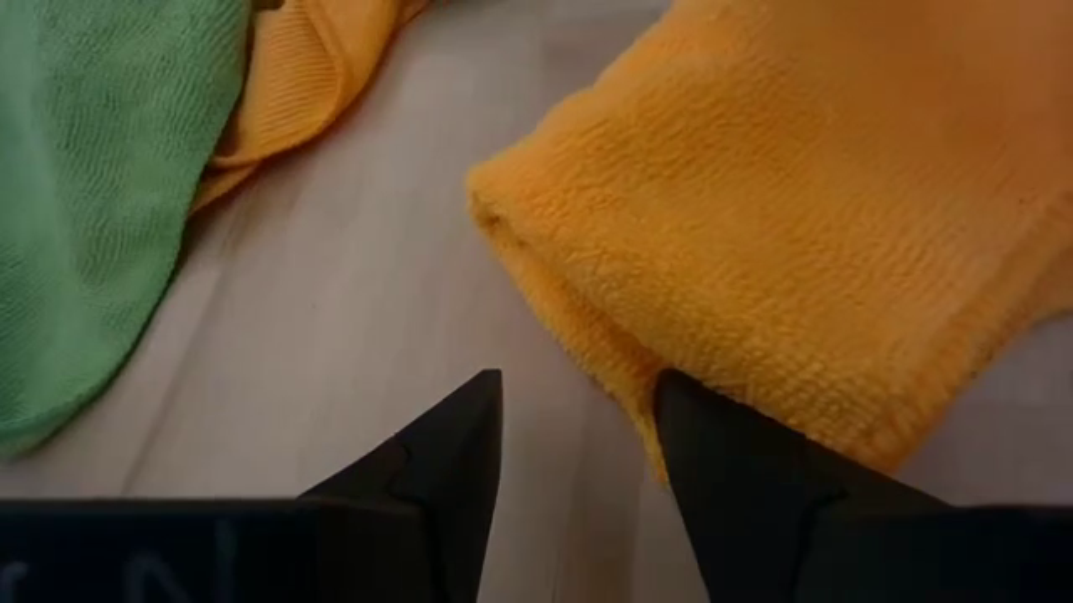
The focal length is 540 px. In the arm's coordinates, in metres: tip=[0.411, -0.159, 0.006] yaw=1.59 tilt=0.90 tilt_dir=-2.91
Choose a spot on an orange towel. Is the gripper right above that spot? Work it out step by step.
Orange towel: at (322, 39)
Going straight down, the gripper lands at: (597, 413)
Error right in the image ≈ -0.083 m
Error up in the image ≈ 0.131 m
Image right, in the arm's axes = (cos(yaw), sin(yaw)) = (cos(1.59), sin(1.59)) = (-0.019, 1.000)
Image up, in the arm's axes = (-sin(yaw), cos(yaw)) = (-1.000, -0.019)
Move = error right * image right + error up * image up = -0.083 * (-0.019, 1.000) + 0.131 * (-1.000, -0.019) = (-0.129, -0.085) m
New position = tip + move = (0.411, -0.159) + (-0.129, -0.085) = (0.282, -0.244) m
Distance to move = sqrt((-0.129)^2 + (-0.085)^2) = 0.154 m
Lined up (within 0.02 m)? 0.154 >= 0.02, so no
